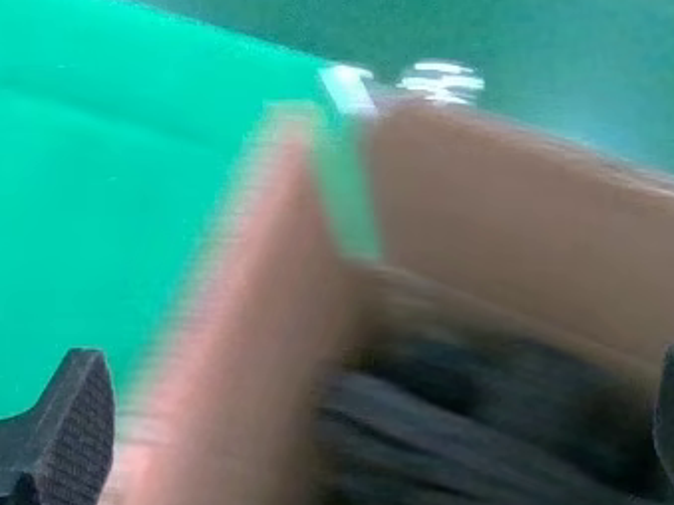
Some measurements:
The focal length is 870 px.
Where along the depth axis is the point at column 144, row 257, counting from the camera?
The camera is 16.4 inches from the point at column 144, row 257.
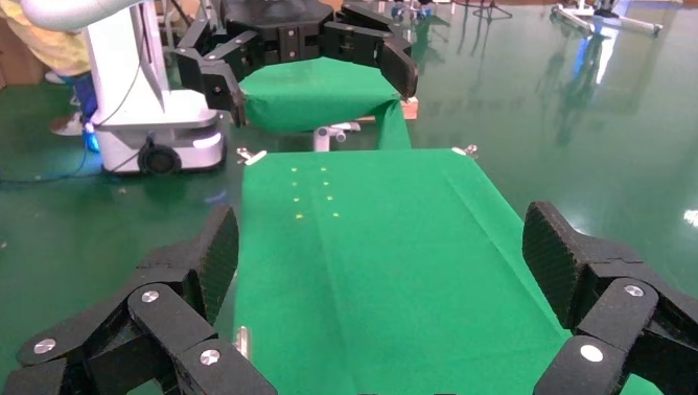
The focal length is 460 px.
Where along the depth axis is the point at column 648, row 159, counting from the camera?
The camera is 80.1 inches from the point at column 648, row 159.
